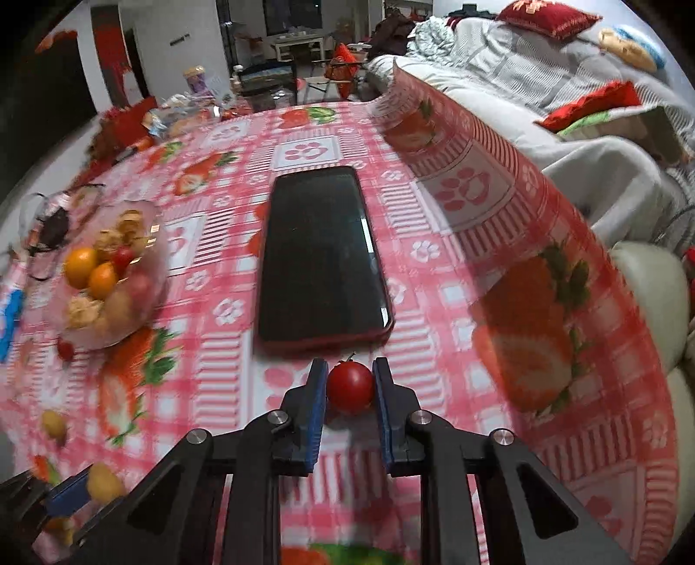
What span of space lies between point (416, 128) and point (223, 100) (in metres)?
0.726

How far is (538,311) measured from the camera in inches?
4.65

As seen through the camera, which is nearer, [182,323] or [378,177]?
[182,323]

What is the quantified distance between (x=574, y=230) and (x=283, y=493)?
18.5 centimetres

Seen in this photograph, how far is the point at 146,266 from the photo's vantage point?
4.78 inches

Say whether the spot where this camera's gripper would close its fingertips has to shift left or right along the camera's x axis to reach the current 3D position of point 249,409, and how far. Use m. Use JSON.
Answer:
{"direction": "left", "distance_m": 0.051}

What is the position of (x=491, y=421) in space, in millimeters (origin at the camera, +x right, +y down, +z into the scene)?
(68, 60, 106)

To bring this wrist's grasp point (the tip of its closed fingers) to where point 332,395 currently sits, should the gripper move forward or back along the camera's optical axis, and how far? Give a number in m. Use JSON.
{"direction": "back", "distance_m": 0.022}

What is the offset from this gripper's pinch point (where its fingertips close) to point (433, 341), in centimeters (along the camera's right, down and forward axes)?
(4.2, -1.3, 0.4)

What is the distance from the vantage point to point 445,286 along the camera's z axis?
0.150 metres

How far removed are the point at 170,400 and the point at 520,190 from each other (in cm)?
24.2

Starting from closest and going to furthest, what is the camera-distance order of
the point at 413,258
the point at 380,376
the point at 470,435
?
the point at 470,435
the point at 380,376
the point at 413,258

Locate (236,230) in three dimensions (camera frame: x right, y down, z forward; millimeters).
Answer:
(-87, -50, 188)

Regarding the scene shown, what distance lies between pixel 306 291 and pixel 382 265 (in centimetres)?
5.0

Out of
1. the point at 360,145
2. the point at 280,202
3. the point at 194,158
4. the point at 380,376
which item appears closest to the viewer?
the point at 380,376

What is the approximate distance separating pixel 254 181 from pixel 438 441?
252 mm

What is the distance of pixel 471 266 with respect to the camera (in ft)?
0.506

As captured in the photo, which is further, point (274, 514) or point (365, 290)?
point (365, 290)

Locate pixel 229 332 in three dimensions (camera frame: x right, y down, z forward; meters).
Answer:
(-0.069, 0.020, 0.141)

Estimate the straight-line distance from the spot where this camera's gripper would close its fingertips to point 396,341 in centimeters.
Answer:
2.7

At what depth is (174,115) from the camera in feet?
1.773

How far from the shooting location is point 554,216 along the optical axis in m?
0.108

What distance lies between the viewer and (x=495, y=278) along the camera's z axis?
14.2 cm

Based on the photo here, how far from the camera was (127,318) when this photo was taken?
12.2cm

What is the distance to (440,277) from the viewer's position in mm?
154

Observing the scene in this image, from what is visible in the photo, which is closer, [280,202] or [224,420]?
[224,420]

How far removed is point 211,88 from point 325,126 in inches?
23.63
